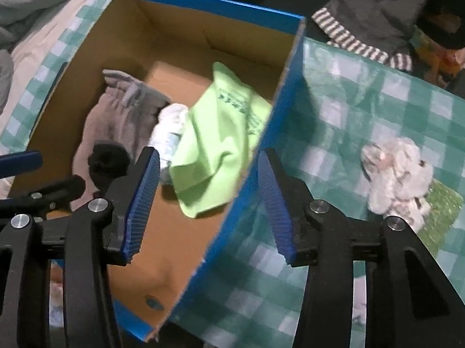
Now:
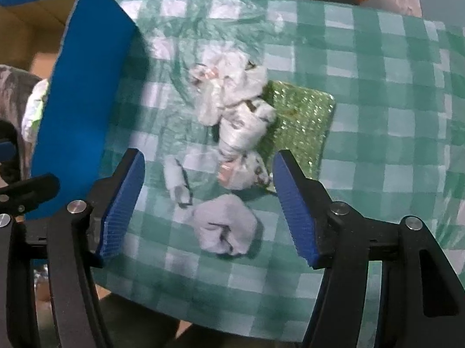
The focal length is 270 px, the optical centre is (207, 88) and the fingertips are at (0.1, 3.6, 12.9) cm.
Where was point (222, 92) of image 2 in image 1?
[397, 185]
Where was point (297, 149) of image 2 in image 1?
[429, 242]
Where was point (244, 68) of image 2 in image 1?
[419, 165]
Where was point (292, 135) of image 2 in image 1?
[429, 228]
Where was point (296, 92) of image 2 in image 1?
[441, 190]
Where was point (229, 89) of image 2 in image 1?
[407, 185]
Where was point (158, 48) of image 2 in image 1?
[329, 112]
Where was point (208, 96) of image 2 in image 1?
[384, 185]
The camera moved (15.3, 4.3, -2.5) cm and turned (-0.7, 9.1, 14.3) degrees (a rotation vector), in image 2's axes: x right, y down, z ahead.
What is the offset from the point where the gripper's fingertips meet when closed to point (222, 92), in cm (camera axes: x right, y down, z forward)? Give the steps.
In image 1: (397, 185)
Lens distortion: too large to triangulate
Depth by eye ≈ 25.5 cm
Right of the camera = (x - centre x) × depth / focal length = (222 - 207) × 25.5 / 270 = 1.4 cm
Down from the camera = (y - centre y) × depth / focal length = (92 - 88) × 25.5 / 270 = 0.4 cm
From the fingertips = (right, down, depth) - fingertips = (1.4, 0.4, 25.5) - (0.1, 3.6, 12.9) = (1.3, -3.2, 12.6) cm
Would closing now pinch that exact spot? no
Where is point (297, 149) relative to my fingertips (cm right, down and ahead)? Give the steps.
In image 1: (429, 242)
Lens distortion: too large to triangulate
Depth by eye ≈ 24.1 cm
Right of the camera ≈ 8.5 cm
Down from the camera ≈ 5.8 cm
From the fingertips = (right, down, depth) - fingertips = (8.5, 5.8, 24.1) - (0.1, 3.6, 12.9) = (8.4, 2.2, 11.2) cm
Would closing now pinch that exact spot? no
